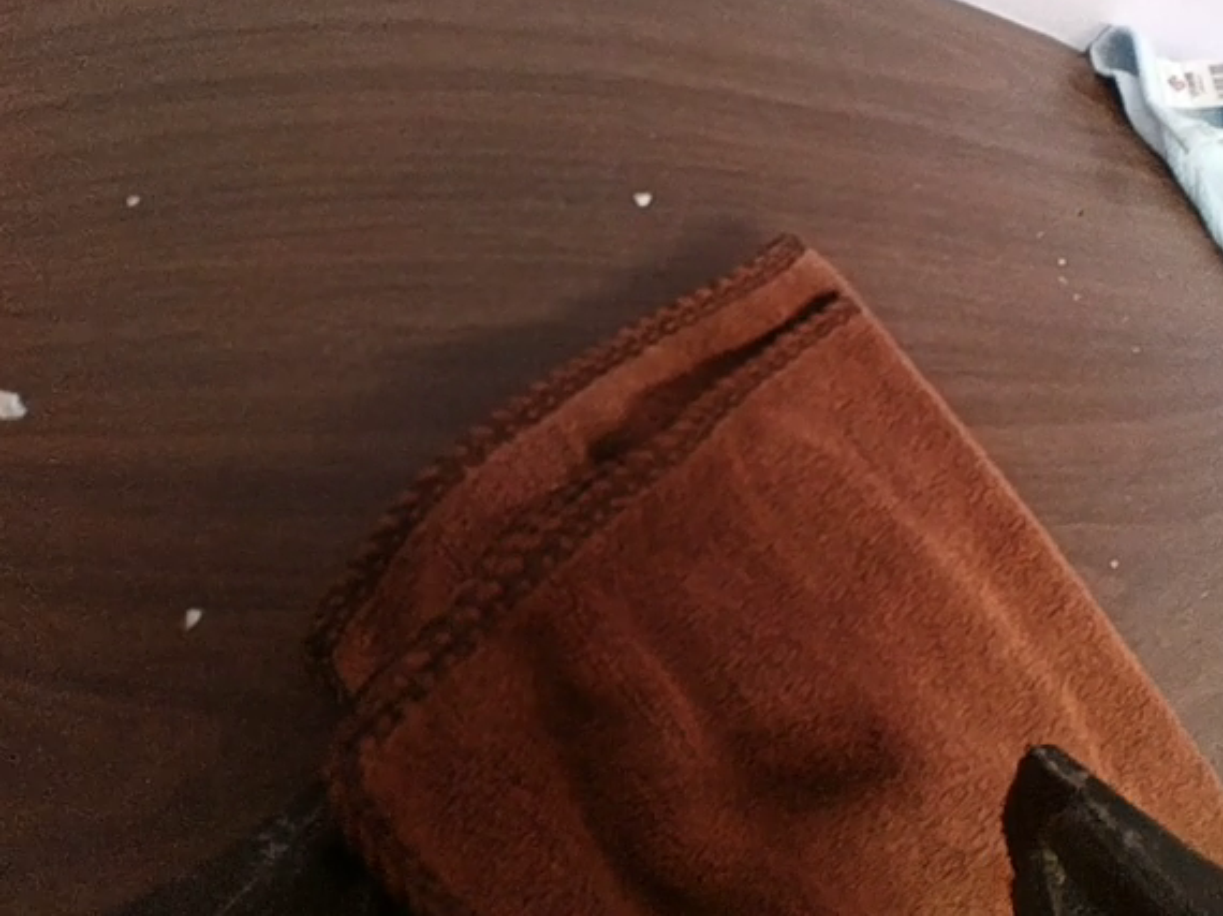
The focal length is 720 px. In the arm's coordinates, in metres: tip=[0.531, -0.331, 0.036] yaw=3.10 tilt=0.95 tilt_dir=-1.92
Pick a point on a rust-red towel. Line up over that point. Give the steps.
Rust-red towel: at (717, 636)
Where the gripper would land: (685, 793)
Error right in the image ~ 0.005 m
Error up in the image ~ 0.026 m
Image right, in the arm's axes = (cos(yaw), sin(yaw)) = (cos(3.10), sin(3.10)) = (-0.999, 0.042)
Image up, in the arm's axes = (-sin(yaw), cos(yaw)) = (-0.042, -0.999)
Move = error right * image right + error up * image up = 0.005 * (-0.999, 0.042) + 0.026 * (-0.042, -0.999) = (-0.006, -0.026) m
Goal = tip + move = (0.531, -0.331) + (-0.006, -0.026) = (0.525, -0.357) m
Length of the move = sqrt((-0.006)**2 + (-0.026)**2) = 0.027 m
Lined up already (within 0.02 m)? 0.027 >= 0.02, so no
